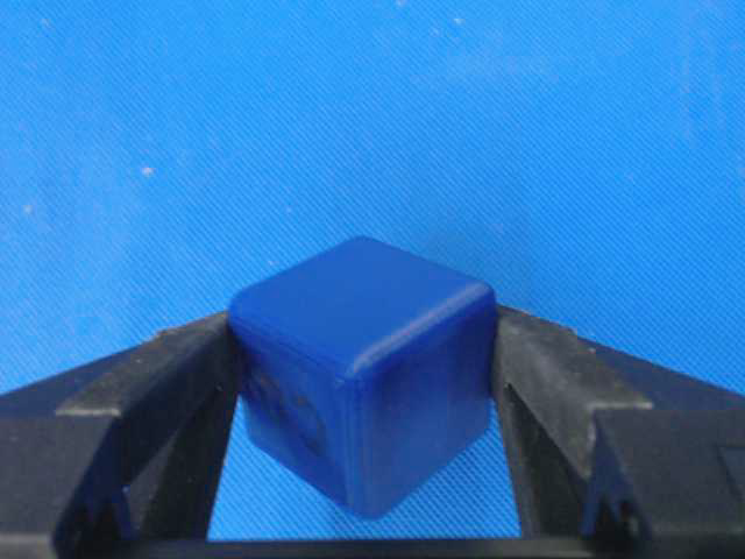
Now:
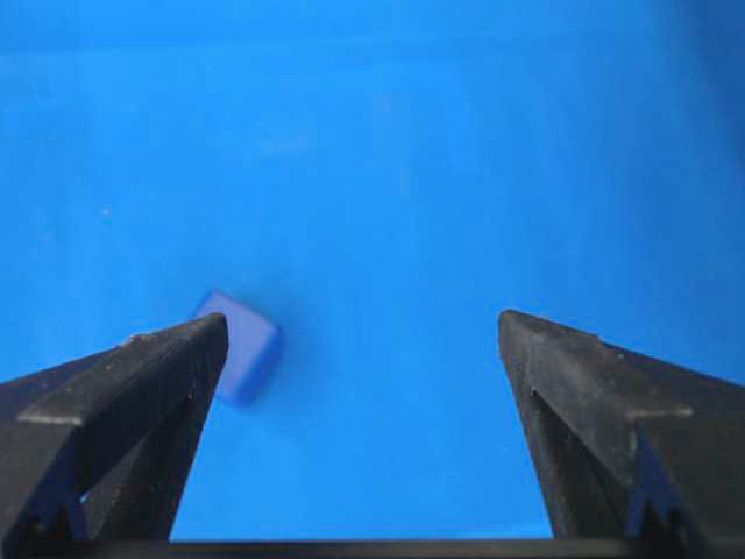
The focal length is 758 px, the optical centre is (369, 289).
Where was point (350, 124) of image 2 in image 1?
[650, 72]
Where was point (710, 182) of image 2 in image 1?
out of view
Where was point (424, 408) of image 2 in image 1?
out of view
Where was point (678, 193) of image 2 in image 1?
out of view
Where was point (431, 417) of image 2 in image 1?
out of view
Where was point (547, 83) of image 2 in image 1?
out of view
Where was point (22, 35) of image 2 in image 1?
out of view
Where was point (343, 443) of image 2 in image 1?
out of view
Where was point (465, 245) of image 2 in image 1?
out of view
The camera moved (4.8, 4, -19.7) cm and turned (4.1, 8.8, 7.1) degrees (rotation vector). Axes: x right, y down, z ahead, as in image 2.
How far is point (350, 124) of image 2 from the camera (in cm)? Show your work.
In image 1: (650, 72)
Lens distortion: small
Corrected for the turn = (650, 72) rotated by (-4.1, -8.8, -7.1) degrees = (497, 113)
Parallax in x = 497 − 350 = 147 px
Pixels from centre = 497 − 369 = 128 px
Depth = (focal length × move right − pixels from centre × move ahead) / parallax = (758 × 4.8 − 128 × (-19.7)) / 147 = (3638.4 − (-2521.6)) / 147 = 6160 / 147 = 41.9 cm
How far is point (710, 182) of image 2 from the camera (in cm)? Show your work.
In image 1: out of view, so can't triangulate
Depth ≈ 43.5 cm
